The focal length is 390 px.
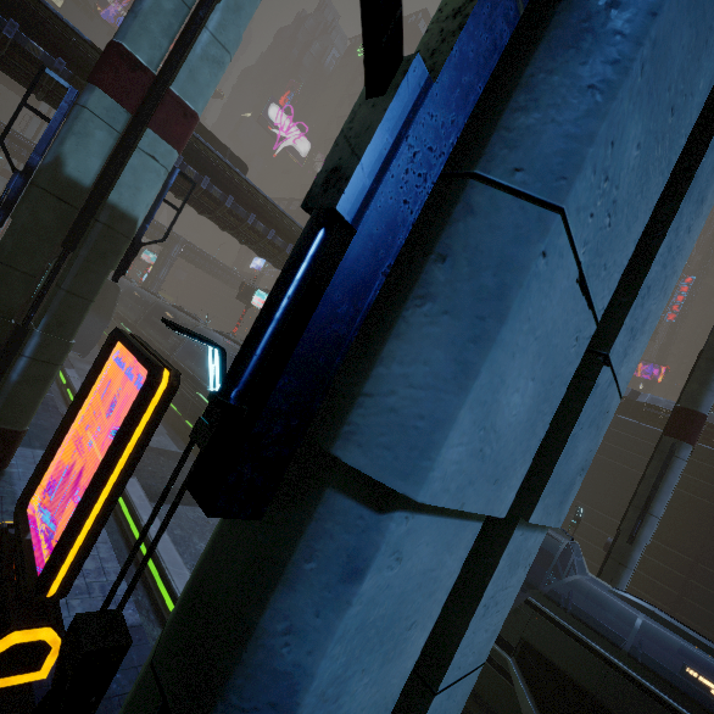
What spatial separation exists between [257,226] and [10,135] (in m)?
31.0

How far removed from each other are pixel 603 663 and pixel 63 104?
1682 cm

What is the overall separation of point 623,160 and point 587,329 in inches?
23.9

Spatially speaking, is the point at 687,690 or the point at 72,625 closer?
the point at 72,625

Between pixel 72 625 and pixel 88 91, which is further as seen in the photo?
pixel 88 91

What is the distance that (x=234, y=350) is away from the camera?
53.4 m

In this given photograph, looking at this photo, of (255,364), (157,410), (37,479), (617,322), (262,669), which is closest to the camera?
(255,364)

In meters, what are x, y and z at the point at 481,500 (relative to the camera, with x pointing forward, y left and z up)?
(1.36, -0.43, -0.50)

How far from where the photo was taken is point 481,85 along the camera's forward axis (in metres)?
1.18

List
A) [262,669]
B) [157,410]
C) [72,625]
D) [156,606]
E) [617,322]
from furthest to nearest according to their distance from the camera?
[156,606], [157,410], [72,625], [617,322], [262,669]

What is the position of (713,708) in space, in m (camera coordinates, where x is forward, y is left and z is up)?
(9.09, -8.09, -8.01)

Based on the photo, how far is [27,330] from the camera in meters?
8.64

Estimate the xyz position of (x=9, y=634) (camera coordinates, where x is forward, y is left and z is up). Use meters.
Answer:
(4.98, 4.61, -3.67)

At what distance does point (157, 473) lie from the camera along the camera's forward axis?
1597cm

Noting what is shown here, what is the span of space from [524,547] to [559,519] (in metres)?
0.34

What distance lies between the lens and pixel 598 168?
3.88 feet

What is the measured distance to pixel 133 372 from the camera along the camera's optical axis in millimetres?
30039

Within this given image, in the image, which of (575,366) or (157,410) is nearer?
(575,366)

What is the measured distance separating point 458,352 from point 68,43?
61.4 feet

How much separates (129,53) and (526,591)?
16108 millimetres

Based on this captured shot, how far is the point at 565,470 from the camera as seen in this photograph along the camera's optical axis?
6.80ft

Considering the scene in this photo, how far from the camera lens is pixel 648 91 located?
1.27 m

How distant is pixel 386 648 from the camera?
4.31 feet
